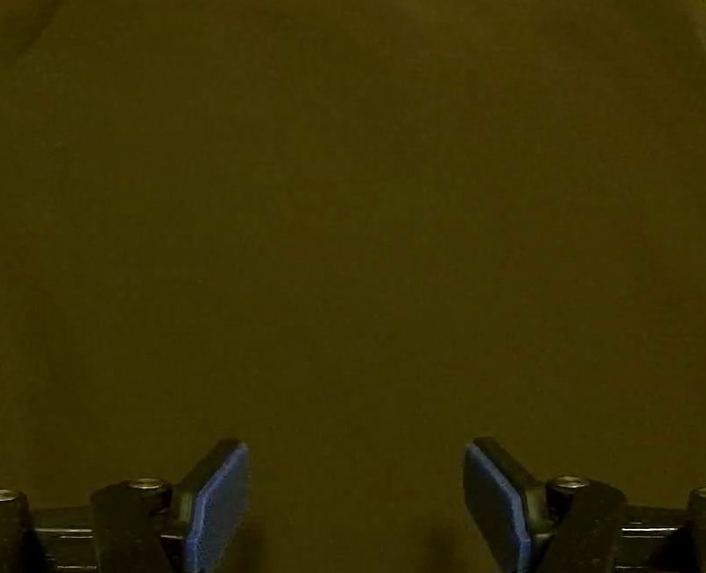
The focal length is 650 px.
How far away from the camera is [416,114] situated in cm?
24.7

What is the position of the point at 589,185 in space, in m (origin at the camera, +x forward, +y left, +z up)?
(0.235, -0.089, 0.038)

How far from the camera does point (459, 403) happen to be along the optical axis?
0.643 feet

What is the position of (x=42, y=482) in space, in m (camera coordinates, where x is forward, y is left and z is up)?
(0.175, 0.092, -0.058)

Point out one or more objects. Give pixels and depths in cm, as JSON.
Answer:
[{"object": "black sweater", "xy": [351, 212], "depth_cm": 22.5}]

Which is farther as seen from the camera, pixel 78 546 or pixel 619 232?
pixel 619 232

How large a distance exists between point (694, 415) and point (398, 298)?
0.107 metres

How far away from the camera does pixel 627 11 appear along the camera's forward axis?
0.284 metres

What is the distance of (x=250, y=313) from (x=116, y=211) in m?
0.064

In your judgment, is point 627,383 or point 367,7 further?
point 367,7

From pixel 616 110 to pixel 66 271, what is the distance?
0.224 metres

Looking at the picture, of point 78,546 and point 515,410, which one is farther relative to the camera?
point 515,410

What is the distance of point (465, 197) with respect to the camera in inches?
9.05

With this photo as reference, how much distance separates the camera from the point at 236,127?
0.241 metres

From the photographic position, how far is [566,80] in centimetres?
26.1

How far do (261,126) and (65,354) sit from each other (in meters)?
0.110

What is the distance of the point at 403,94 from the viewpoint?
252 millimetres

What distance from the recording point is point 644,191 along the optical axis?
0.769 ft
